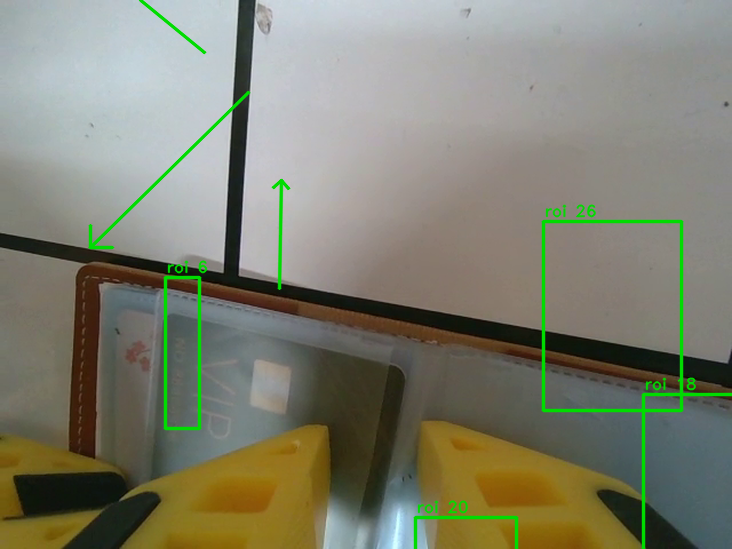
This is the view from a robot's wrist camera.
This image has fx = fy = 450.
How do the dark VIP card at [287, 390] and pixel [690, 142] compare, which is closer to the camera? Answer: pixel [690, 142]
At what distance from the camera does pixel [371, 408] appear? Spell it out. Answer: nine centimetres
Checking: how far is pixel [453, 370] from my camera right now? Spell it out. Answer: nine centimetres
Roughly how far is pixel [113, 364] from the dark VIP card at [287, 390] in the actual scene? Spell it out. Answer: five centimetres
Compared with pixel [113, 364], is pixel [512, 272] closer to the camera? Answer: yes
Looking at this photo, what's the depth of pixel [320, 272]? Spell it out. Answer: ten centimetres
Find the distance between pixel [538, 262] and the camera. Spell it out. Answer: eight centimetres
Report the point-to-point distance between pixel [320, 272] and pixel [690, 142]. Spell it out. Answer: seven centimetres
